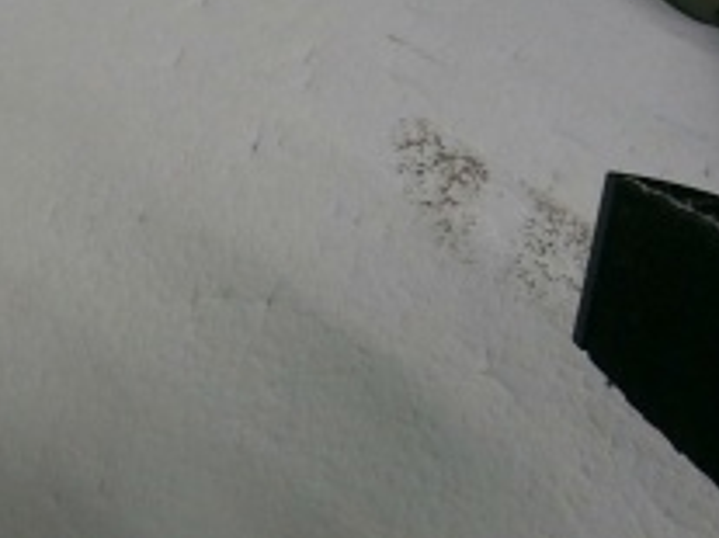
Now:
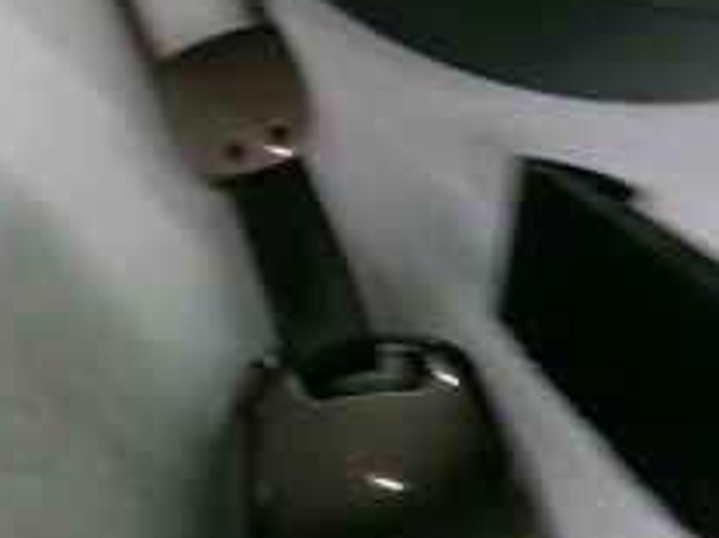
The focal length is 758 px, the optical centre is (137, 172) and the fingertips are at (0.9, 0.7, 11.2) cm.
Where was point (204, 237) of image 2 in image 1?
[708, 50]
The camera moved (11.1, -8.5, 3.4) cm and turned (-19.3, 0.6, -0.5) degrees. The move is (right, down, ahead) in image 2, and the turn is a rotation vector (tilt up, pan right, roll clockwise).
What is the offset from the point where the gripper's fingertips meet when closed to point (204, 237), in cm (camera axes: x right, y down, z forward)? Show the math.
Match in image 1: (708, 50)
Lens distortion: small
Without the rotation = (708, 50) rotated by (19.3, -0.6, 0.5) degrees = (766, -230)
Shift in x = 766 − 204 = 562 px
Pixels from centre = 766 − 137 = 629 px
Depth = (focal length × move right − pixels from centre × move ahead) / shift = (758 × 11.1 − 629 × 3.4) / 562 = (8413.8 − 2138.6) / 562 = 6275.2 / 562 = 11.2 cm
Right of the camera = (x − centre x) × depth / focal length = (204 − 137) × 11.2 / 758 = 1.0 cm
Down from the camera = (y − centre y) × depth / focal length = (237 − 172) × 11.2 / 758 = 1.0 cm
Offset = (right, down, depth) − fingertips = (1.0, 1.0, 11.2) − (0.9, 0.7, 11.2) = (0.1, 0.3, 0.0) cm
Would the fingertips close on that exact spot? yes
